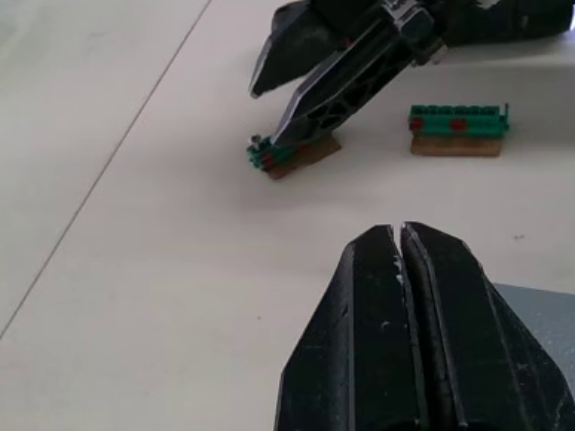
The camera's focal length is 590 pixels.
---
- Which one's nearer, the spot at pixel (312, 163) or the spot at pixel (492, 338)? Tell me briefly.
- Closer: the spot at pixel (492, 338)
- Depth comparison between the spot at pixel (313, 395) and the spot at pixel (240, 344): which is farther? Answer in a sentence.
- The more distant is the spot at pixel (240, 344).
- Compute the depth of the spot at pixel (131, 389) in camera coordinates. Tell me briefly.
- Somewhere near 10.0 inches.
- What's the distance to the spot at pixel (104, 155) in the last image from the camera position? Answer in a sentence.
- I'd estimate 14.2 inches.
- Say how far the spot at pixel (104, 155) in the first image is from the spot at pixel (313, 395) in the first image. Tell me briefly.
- Approximately 12.7 inches.
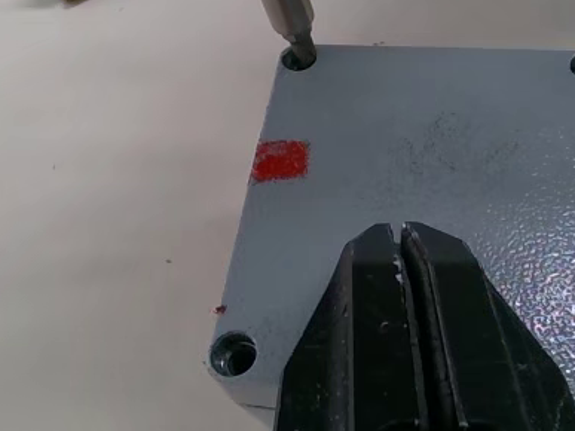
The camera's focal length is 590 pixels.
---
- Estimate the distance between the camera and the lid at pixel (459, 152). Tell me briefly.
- Close to 4.4 inches.
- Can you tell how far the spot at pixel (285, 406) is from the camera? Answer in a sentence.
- The spot at pixel (285, 406) sits about 2.5 inches away.
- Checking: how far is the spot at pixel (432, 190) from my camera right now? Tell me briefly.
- 4.3 inches from the camera.
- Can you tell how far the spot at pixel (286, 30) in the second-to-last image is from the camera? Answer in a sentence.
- It's about 10.9 inches away.
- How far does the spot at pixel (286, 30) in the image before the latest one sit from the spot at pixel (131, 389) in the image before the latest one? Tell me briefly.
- roughly 6.9 inches
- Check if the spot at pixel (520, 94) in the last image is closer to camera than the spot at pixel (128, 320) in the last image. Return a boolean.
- True
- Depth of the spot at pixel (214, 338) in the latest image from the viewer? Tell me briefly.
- About 4.0 inches.
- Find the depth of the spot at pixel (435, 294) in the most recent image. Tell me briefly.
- 3.0 inches or so.
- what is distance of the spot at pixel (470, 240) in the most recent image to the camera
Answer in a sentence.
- The camera is 4.1 inches from the spot at pixel (470, 240) in the most recent image.
